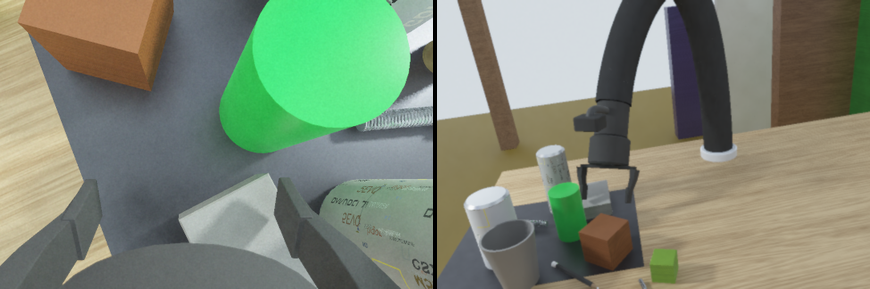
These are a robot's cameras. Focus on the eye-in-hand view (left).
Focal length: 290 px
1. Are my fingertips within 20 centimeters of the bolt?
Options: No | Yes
Yes
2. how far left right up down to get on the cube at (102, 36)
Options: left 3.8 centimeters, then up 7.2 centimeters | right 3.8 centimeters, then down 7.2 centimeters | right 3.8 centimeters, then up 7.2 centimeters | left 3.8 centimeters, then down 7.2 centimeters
left 3.8 centimeters, then up 7.2 centimeters
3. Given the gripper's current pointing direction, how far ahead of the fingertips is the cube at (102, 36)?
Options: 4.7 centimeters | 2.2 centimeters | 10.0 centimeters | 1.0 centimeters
2.2 centimeters
